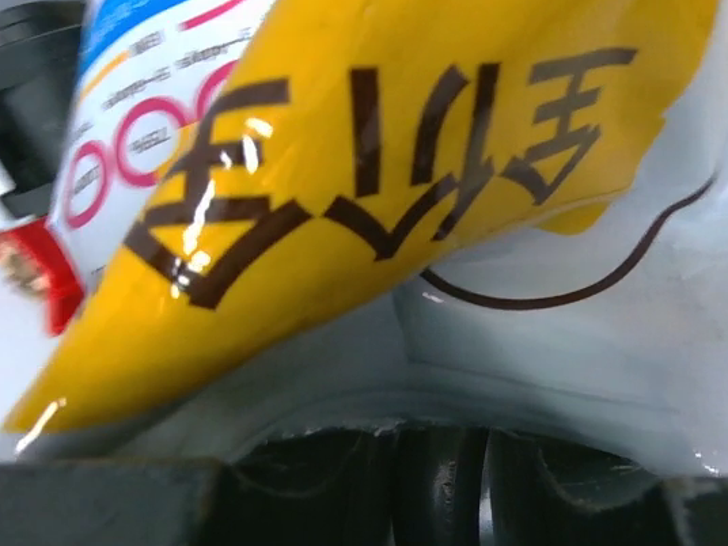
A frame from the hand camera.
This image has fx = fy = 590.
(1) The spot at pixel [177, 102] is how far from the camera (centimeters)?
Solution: Looks like 12.0cm.
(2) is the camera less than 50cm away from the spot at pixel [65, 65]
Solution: Yes.
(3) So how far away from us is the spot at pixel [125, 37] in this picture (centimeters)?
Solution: About 12.8cm.
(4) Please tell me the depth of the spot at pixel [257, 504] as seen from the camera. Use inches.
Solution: 1.7in.
